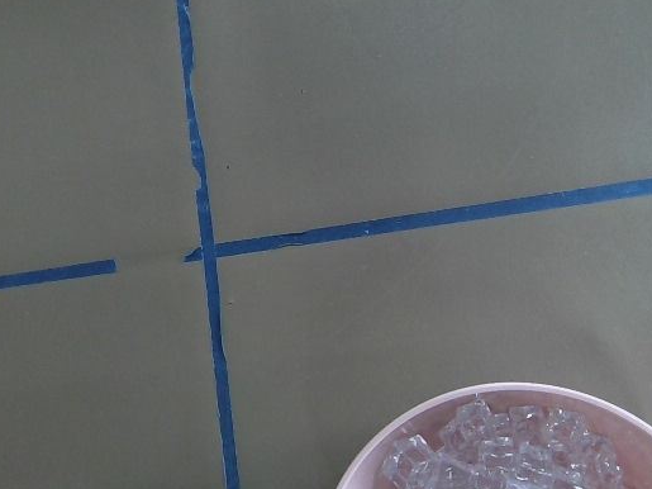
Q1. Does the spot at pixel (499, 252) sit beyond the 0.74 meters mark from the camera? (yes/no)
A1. no

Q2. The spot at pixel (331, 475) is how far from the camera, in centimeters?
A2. 39.3 centimeters.

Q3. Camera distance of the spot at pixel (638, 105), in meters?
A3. Close to 0.368 meters.

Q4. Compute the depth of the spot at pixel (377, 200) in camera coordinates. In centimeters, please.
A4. 39.7 centimeters from the camera.

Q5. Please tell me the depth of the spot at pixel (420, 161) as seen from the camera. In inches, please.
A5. Its depth is about 15.5 inches.

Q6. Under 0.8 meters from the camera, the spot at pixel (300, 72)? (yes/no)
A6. yes

